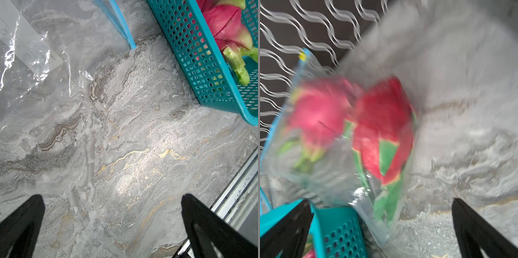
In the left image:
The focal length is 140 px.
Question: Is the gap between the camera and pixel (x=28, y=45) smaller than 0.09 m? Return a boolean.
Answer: false

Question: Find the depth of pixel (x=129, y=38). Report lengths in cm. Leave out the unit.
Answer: 27.8

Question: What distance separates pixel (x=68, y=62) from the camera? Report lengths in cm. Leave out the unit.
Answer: 24.7

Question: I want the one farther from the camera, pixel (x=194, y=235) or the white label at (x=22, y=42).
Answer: white label at (x=22, y=42)

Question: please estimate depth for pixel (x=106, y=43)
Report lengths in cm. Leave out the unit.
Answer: 27.0

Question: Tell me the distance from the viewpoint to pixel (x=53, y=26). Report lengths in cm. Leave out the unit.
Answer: 23.7

